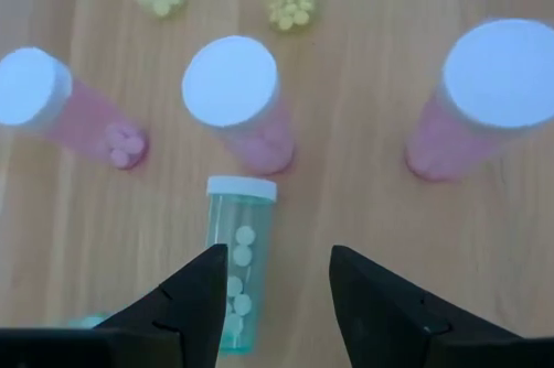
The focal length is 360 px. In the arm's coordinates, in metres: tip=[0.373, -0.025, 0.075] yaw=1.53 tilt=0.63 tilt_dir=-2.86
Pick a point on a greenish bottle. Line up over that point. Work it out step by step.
Greenish bottle: at (242, 274)
Spot straight below the gripper: (293, 269)
Offset right in the picture ≈ -0.017 m
Offset up in the picture ≈ -0.003 m
Picture right, in the arm's axes = (cos(yaw), sin(yaw)) = (cos(1.53), sin(1.53)) = (0.041, 0.999)
Picture up, in the arm's axes = (-sin(yaw), cos(yaw)) = (-0.999, 0.041)
Move = offset right × picture right + offset up × picture up = -0.017 × (0.041, 0.999) + (-0.003) × (-0.999, 0.041) = (0.002, -0.017) m
Goal = tip + move = (0.373, -0.025) + (0.002, -0.017) = (0.375, -0.042) m
Distance to move = √(0.002² + (-0.017)²) = 0.017 m
Lined up to begin with (within 0.02 m)? 0.017 < 0.02, so yes
